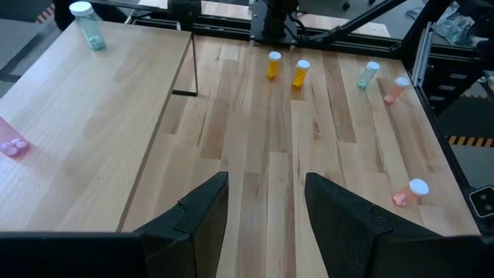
the pink bottle at 415,189 lateral side vs the fingertips	right
remaining end effector advance to the pink bottle at 415,189 (cm)	24.5
gripper line to the pink bottle at 415,189, vertical (wrist cam) (cm; positive means up)	-14.9
